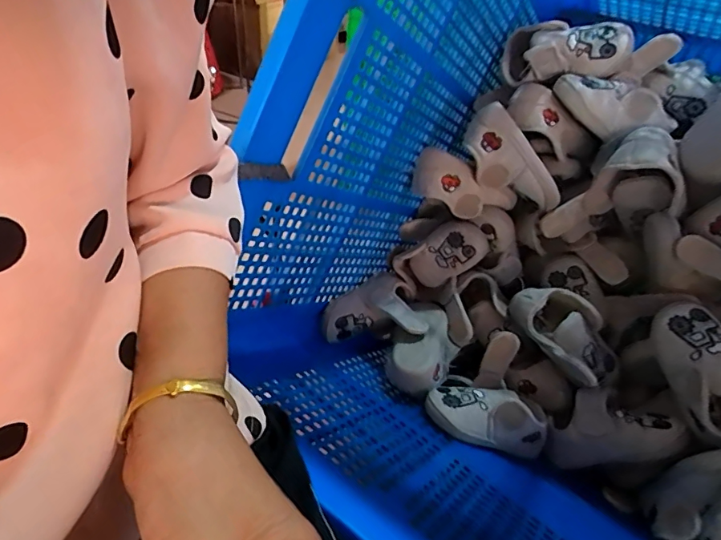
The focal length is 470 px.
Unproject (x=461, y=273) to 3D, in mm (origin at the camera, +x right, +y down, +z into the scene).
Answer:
(135, 5, 653)

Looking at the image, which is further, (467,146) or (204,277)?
(467,146)

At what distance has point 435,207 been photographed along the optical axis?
692mm

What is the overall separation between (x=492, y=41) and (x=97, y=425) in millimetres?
623

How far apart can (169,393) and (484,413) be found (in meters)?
0.446

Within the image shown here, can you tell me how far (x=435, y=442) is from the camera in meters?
0.529

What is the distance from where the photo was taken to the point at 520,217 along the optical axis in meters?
0.661

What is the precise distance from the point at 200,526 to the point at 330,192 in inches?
15.79

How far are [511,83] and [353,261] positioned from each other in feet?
1.004

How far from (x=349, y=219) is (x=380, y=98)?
0.146 meters

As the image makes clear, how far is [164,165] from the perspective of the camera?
250 millimetres

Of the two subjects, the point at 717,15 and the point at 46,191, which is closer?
the point at 46,191

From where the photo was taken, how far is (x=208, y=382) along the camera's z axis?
209 mm

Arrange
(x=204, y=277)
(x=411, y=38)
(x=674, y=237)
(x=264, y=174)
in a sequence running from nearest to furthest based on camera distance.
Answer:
(x=204, y=277) < (x=264, y=174) < (x=411, y=38) < (x=674, y=237)

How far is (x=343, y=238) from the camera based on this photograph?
1.949 ft

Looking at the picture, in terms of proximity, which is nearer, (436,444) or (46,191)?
(46,191)

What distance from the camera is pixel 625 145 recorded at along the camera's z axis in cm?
55.5

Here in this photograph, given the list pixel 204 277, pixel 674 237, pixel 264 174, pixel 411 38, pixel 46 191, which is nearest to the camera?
pixel 46 191

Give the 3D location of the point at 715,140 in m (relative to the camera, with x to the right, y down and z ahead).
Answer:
(0.422, -0.155, 0.603)

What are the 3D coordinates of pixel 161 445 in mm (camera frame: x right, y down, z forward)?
(-79, 70, 182)

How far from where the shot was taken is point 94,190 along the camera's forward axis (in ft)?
0.520

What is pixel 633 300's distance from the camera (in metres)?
0.616

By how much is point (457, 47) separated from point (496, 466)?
0.484 metres
